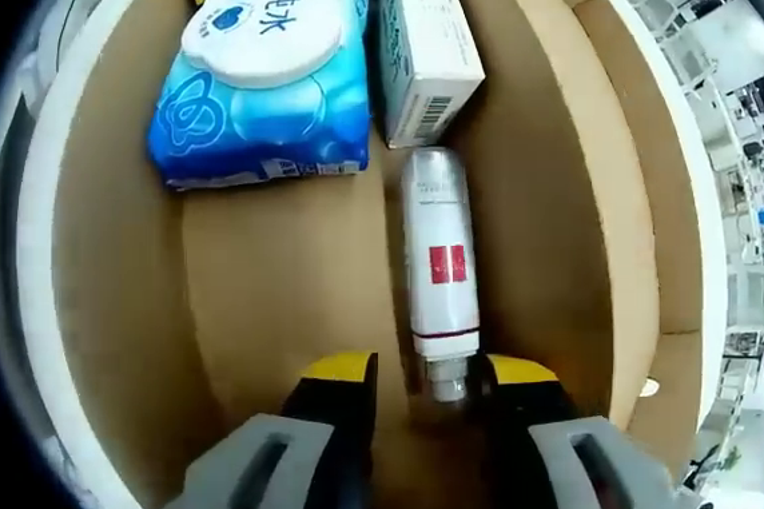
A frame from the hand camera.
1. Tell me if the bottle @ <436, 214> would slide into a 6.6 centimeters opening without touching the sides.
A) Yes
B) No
A
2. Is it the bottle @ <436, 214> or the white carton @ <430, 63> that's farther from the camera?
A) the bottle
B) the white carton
A
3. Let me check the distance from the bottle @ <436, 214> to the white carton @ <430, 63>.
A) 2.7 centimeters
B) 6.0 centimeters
B
